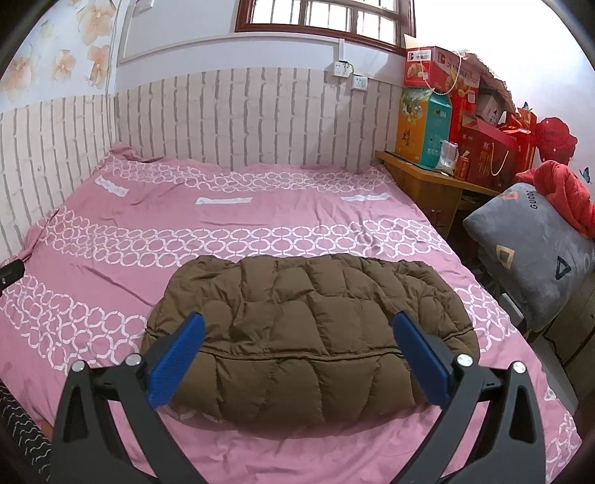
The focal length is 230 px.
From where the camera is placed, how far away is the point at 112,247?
1.743ft

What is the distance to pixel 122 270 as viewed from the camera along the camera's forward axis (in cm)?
45.9

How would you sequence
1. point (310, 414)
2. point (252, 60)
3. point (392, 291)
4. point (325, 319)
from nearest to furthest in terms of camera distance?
point (310, 414)
point (325, 319)
point (392, 291)
point (252, 60)

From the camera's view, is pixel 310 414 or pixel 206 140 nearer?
pixel 310 414

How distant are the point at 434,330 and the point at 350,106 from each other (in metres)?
1.195

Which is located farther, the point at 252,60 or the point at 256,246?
the point at 252,60

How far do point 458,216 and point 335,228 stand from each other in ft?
2.706

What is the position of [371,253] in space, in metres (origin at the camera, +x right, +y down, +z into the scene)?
(0.202, 0.023, 0.609)

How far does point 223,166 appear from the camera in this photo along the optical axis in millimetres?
1179

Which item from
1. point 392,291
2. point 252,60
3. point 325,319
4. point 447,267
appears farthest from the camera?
point 252,60

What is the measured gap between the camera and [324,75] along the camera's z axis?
0.973 meters

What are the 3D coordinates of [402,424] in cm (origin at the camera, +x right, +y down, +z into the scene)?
(14.6, 25.1, 22.1)

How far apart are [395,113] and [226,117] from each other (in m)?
0.956

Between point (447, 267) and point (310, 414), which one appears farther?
point (447, 267)

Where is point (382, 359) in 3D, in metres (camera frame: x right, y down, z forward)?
(0.103, 0.140, 0.242)

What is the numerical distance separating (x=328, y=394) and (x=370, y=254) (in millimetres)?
447

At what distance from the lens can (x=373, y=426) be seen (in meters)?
0.227

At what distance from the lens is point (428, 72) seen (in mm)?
721

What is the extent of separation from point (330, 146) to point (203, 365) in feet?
4.027

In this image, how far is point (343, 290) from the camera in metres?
0.328

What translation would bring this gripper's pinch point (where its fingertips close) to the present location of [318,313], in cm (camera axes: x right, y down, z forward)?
(2.6, 5.2, 15.8)

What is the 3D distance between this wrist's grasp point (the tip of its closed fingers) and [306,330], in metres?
0.155

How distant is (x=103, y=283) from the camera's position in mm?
406

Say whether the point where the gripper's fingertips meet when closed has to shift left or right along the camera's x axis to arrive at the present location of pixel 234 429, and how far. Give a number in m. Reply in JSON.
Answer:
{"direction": "left", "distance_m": 0.086}

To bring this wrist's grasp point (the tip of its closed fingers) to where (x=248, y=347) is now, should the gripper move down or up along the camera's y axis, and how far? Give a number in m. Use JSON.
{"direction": "down", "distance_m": 0.088}

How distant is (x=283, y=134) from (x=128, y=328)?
1142 millimetres

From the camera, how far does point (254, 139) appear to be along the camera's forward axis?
44.73 inches
